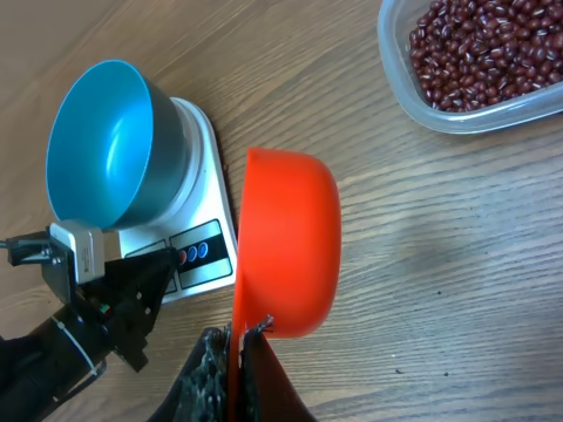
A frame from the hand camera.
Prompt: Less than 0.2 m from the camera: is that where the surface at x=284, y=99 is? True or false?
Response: false

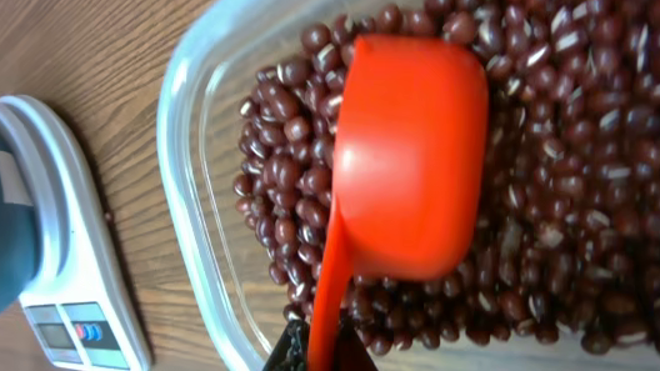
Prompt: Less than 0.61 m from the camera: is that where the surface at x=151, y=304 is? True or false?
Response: true

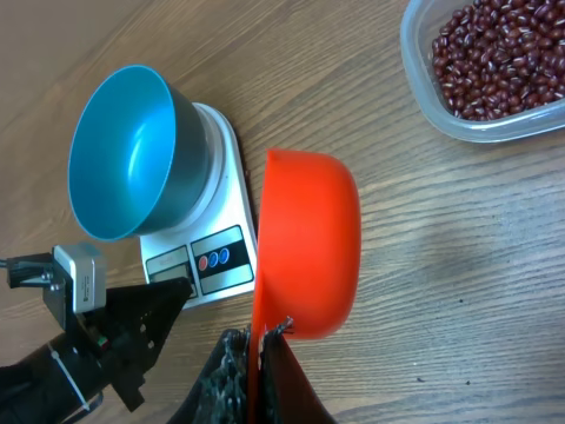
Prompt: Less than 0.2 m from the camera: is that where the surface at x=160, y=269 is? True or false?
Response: false

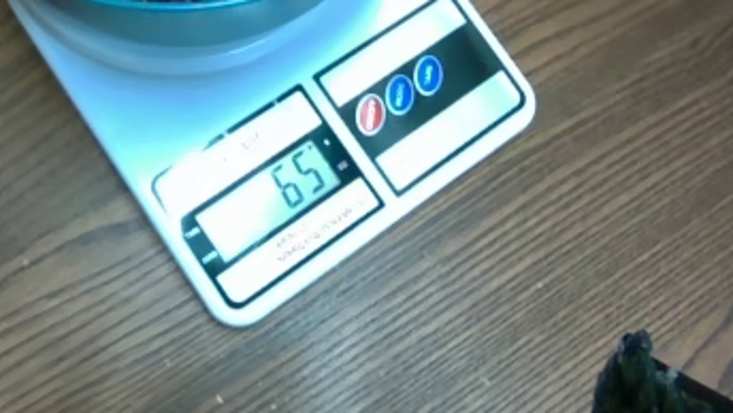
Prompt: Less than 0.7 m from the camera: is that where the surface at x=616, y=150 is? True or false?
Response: true

